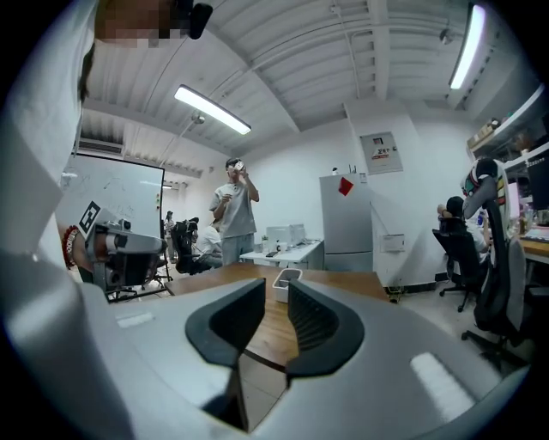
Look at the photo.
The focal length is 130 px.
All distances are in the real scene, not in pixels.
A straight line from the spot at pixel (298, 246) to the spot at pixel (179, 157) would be 3.8 metres long.
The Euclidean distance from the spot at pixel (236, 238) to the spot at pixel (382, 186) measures 1.9 metres.
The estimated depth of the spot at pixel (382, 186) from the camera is 1.3 metres.
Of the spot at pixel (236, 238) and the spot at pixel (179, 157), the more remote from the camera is the spot at pixel (179, 157).
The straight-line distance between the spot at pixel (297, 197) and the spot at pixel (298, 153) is 0.8 metres.
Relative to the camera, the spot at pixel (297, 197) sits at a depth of 2.2 metres.
